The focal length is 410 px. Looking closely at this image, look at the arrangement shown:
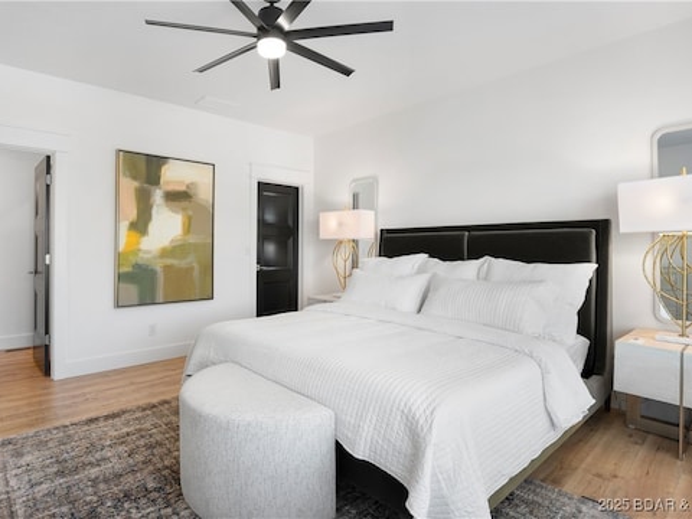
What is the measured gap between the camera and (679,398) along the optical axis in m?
2.45

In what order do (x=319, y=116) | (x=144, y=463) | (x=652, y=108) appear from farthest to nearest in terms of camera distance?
(x=319, y=116) → (x=652, y=108) → (x=144, y=463)

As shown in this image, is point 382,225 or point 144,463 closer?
point 144,463

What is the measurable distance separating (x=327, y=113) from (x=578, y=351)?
3.31m

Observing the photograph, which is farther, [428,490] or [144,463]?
[144,463]

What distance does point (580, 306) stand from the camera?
2949 mm

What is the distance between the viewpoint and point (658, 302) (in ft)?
9.81

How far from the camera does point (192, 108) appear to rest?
4.24m

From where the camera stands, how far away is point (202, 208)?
433 centimetres

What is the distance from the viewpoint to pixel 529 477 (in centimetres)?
219

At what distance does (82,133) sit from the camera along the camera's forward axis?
139 inches

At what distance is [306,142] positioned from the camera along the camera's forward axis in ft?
17.8

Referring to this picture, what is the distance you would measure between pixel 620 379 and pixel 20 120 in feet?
15.7

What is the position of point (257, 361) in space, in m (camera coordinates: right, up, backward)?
(-0.49, -0.55, -2.18)

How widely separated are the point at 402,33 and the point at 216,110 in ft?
7.47

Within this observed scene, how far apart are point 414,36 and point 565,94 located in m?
1.34

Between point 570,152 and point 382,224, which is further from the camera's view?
point 382,224

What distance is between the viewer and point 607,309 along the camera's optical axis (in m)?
3.07

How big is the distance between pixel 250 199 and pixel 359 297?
2123mm

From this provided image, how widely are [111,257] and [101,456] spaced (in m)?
2.10

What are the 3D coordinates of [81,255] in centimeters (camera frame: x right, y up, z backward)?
(-242, 3, -353)

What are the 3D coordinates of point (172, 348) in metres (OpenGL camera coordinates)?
(-1.85, -0.94, -4.18)

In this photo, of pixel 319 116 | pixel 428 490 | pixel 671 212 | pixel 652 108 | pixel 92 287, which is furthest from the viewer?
pixel 319 116
